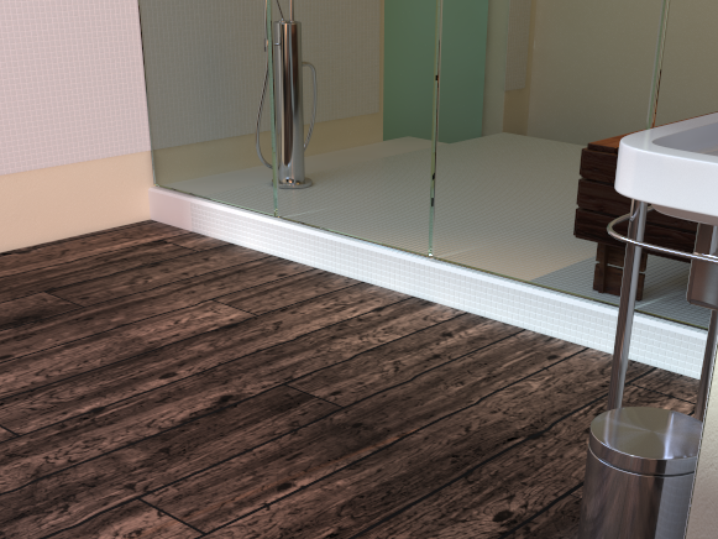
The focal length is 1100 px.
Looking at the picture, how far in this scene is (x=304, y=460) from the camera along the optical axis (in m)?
2.36

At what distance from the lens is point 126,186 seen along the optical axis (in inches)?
163

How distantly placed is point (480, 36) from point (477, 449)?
1.21 m

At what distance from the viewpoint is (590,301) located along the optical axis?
3.00 m

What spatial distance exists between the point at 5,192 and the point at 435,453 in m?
2.06

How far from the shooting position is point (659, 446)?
5.93 ft

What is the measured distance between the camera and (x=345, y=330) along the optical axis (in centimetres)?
313

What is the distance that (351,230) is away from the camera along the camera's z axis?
140 inches

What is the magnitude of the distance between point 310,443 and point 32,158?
1875 millimetres

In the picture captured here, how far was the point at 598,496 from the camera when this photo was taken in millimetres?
1855

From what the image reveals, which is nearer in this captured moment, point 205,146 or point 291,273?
point 291,273

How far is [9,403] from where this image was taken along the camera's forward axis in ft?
8.70

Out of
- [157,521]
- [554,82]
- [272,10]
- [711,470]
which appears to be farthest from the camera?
[272,10]

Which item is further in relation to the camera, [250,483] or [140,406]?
[140,406]

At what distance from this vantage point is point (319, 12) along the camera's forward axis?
3.43 metres

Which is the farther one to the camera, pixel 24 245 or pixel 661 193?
pixel 24 245

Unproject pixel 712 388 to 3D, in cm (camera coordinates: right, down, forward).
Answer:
(53, 18, 162)

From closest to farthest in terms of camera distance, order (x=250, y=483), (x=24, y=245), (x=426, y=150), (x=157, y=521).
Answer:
1. (x=157, y=521)
2. (x=250, y=483)
3. (x=426, y=150)
4. (x=24, y=245)

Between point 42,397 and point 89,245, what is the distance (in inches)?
51.7

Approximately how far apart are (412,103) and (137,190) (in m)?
1.37

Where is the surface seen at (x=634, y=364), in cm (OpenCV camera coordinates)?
(74, 25, 289)

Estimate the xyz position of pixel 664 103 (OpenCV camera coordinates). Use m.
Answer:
(0.75, -0.41, 2.70)

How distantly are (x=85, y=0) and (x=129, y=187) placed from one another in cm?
67
